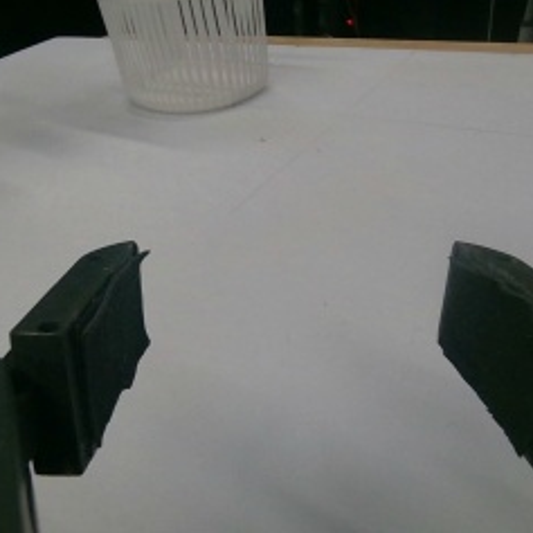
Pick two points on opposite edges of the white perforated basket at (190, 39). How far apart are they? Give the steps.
Actual size ≈ 11.6 cm
Opposite edges: (115, 52), (266, 52)
Apparent size = 266 - 115 = 151 px
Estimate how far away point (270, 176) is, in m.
0.282
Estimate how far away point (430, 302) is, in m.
0.188
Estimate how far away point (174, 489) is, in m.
0.143
